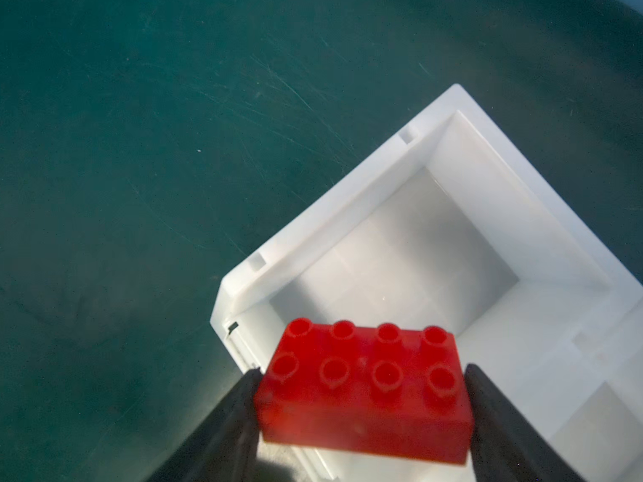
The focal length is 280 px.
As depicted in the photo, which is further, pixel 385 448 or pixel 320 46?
pixel 320 46

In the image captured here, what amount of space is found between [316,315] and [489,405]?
0.14 meters

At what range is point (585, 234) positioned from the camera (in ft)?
0.41

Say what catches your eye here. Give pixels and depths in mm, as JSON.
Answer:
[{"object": "tabletop", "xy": [82, 164], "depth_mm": 246}, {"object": "empty end bin", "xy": [344, 199], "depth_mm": 135}, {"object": "red brick", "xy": [362, 407], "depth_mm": 79}]

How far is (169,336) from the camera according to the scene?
0.22 meters

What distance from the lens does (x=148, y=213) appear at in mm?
233

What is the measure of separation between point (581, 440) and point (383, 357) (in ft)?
0.63

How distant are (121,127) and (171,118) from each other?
0.04 metres

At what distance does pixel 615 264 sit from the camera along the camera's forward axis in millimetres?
120

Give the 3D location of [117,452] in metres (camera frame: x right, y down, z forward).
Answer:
(-0.137, 0.134, 0.213)

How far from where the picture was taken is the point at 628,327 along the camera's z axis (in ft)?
0.37

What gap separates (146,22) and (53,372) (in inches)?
10.48

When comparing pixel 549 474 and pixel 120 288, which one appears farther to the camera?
pixel 120 288

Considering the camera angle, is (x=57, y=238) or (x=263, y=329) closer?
(x=263, y=329)

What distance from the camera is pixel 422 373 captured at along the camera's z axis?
0.08m

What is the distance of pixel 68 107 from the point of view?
10.00 inches

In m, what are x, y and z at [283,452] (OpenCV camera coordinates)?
(-0.024, 0.132, 0.197)

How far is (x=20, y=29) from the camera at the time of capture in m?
0.27
